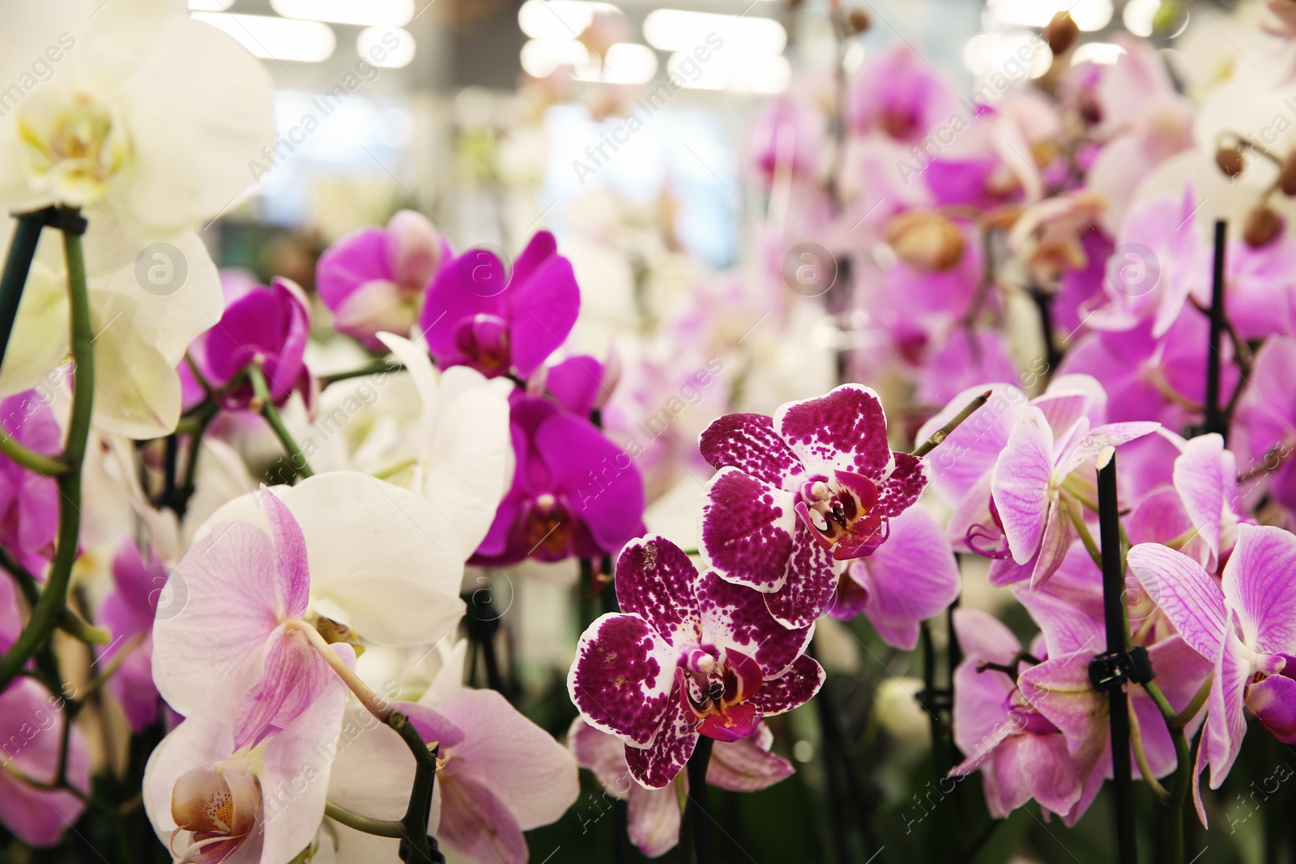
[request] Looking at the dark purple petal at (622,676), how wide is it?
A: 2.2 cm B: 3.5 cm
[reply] B
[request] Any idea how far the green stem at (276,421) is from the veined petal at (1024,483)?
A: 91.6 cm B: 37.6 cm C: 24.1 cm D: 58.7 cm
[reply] C
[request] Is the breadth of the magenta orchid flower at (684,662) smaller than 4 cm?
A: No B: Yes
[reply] A
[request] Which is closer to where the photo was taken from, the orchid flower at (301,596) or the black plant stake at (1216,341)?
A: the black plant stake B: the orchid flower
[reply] B
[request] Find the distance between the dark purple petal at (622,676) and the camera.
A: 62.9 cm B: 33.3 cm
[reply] B
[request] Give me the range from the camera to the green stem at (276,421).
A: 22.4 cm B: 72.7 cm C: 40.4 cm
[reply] C
